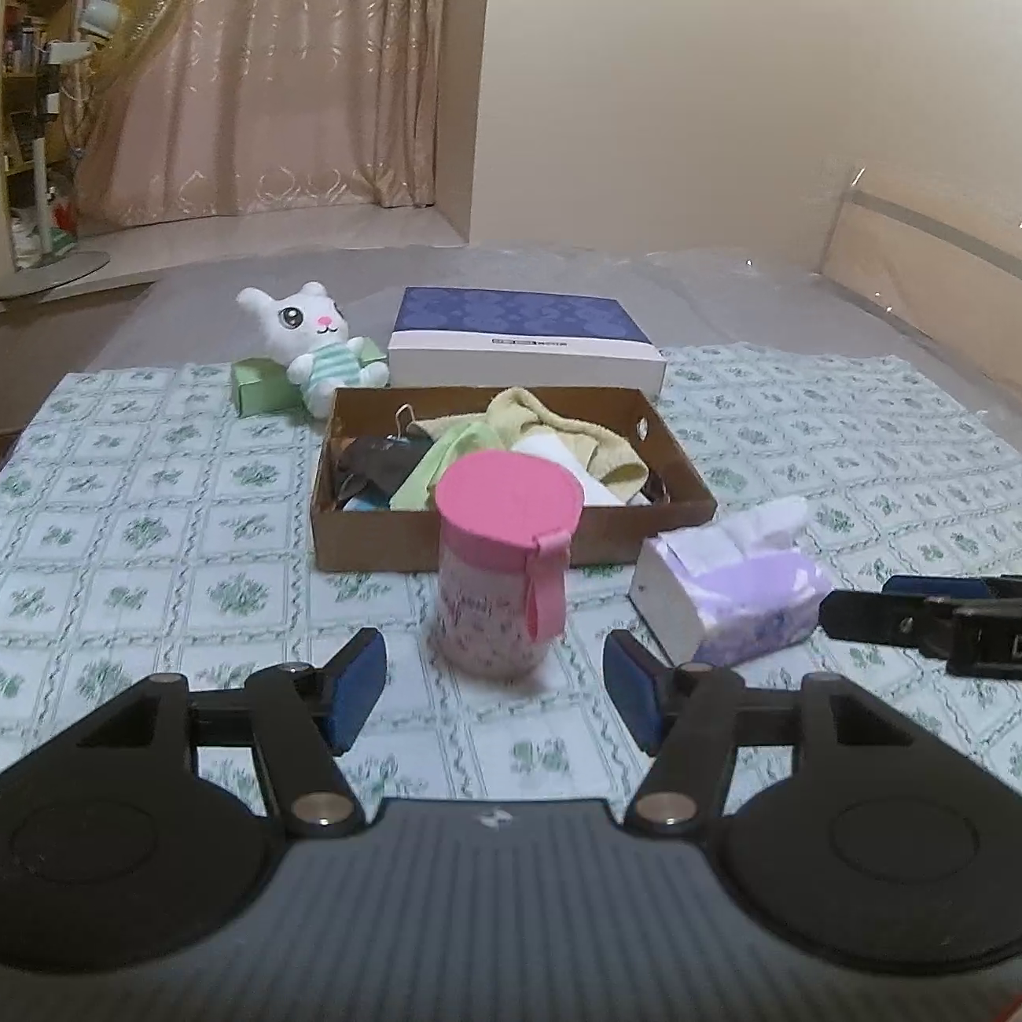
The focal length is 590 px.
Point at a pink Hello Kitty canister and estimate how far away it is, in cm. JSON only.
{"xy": [508, 509], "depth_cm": 34.4}
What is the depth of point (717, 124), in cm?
134.6
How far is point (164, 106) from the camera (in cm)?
150.7
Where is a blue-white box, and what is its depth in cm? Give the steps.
Location: (451, 335)
Edges: (391, 335), (654, 347)
Size in the image = sqrt((654 - 391)**2 + (347 - 335)**2) = 263 px
Physical size ~ 35.2 cm
Depth = focal length * physical size / size in the image = 590 * 35.2 / 263 = 79.0 cm
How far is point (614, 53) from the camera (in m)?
1.179
